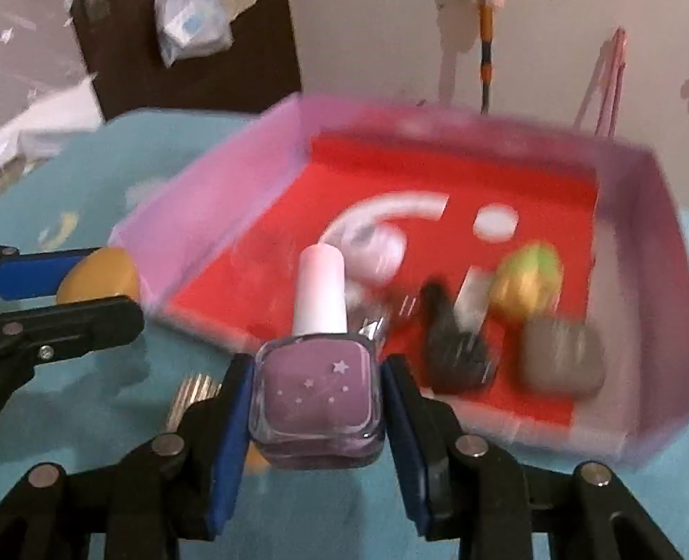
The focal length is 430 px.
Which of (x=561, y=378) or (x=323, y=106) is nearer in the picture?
(x=561, y=378)

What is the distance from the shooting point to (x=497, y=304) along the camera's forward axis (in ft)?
0.754

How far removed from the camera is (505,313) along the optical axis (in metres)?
0.230

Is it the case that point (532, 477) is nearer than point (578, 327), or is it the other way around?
point (532, 477)

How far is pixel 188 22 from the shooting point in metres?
0.808

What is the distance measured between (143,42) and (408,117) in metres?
0.839

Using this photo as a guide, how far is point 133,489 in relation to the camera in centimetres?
6.2

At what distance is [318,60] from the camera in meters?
1.361

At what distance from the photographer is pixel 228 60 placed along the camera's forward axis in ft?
3.596

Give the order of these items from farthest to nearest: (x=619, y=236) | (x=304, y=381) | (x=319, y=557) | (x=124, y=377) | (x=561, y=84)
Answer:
(x=561, y=84)
(x=619, y=236)
(x=124, y=377)
(x=319, y=557)
(x=304, y=381)

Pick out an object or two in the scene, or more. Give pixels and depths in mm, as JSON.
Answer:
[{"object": "black bottle", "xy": [454, 345], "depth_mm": 210}, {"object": "grey-brown pouch-like case", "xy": [559, 354], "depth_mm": 197}, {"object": "yellow-green toy", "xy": [528, 285], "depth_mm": 217}, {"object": "lilac nail polish bottle", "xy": [316, 400], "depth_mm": 107}]

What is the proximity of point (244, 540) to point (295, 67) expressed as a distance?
151.2cm

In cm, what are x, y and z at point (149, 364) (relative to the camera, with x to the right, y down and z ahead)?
(-12.0, 5.4, 24.4)

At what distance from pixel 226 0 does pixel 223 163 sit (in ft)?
3.191

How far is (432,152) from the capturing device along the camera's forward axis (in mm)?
333

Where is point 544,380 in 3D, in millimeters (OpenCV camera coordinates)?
(99, 50, 191)

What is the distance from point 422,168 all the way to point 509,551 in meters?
0.321

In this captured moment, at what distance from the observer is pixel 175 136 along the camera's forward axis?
0.498 meters
